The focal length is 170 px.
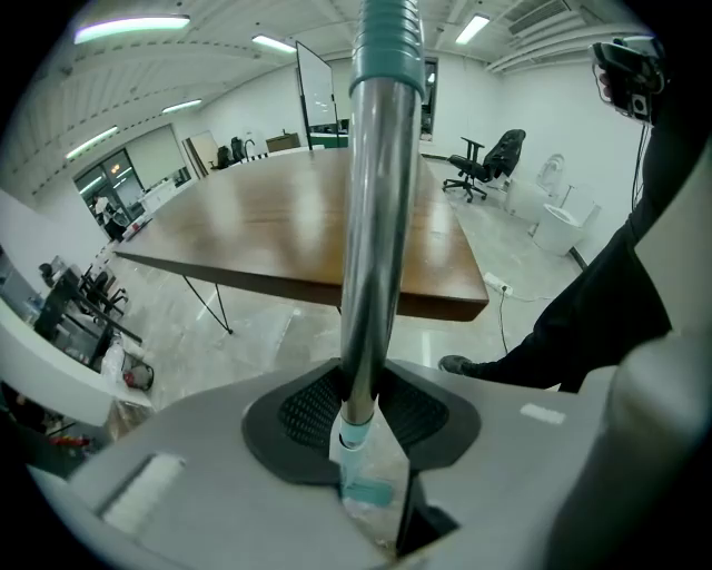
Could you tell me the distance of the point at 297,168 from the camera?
33.2 centimetres

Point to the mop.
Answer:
[364, 490]

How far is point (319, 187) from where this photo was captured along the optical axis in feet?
0.766

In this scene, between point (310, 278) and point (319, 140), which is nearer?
point (310, 278)

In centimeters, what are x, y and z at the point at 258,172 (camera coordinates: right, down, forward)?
(-27.9, -29.9, 37.7)

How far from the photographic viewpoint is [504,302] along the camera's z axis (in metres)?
0.889

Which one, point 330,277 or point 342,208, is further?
point 342,208

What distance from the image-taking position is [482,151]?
2.931 metres

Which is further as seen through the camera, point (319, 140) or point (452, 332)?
point (319, 140)

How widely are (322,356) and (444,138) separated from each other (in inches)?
203.93

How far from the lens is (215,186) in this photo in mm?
362

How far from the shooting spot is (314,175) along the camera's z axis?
28.1 cm

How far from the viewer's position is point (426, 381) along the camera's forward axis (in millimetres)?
70

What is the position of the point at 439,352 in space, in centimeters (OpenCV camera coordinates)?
(40.6, 36.7, 75.2)

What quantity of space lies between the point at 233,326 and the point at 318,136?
4356 mm

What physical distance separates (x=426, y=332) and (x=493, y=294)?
1.889 feet

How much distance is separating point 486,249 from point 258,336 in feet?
5.928

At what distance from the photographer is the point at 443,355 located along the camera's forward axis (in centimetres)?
74.0
